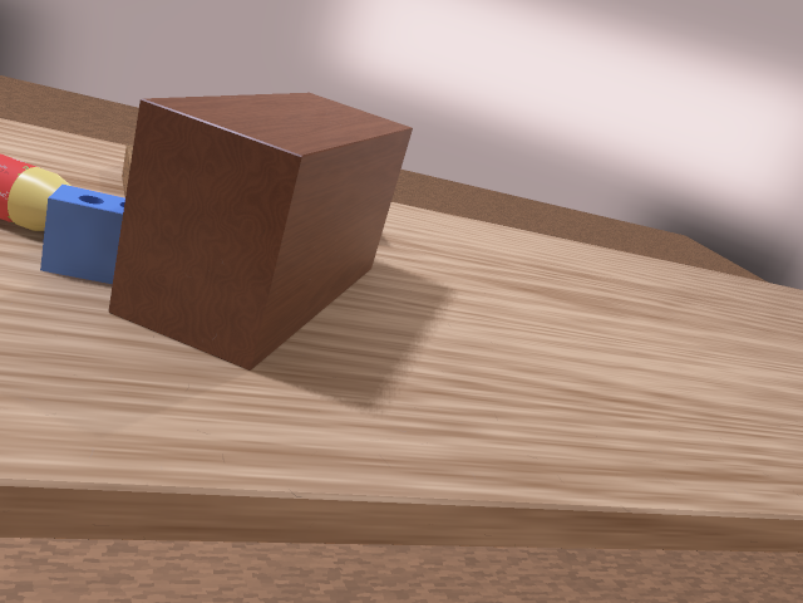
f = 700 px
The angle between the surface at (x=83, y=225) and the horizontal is 90 degrees.
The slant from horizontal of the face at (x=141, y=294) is 90 degrees.
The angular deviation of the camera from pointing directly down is 69 degrees.
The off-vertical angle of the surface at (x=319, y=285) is 0 degrees.
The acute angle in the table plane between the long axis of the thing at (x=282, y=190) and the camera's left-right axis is 75 degrees.
